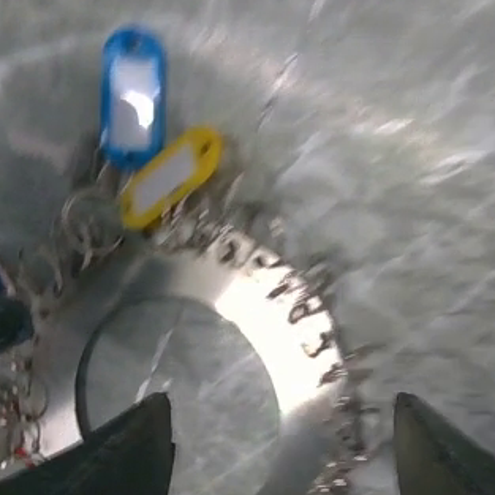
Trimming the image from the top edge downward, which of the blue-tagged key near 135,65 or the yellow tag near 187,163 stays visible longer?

The yellow tag.

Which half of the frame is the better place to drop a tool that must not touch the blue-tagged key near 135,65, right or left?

Right.

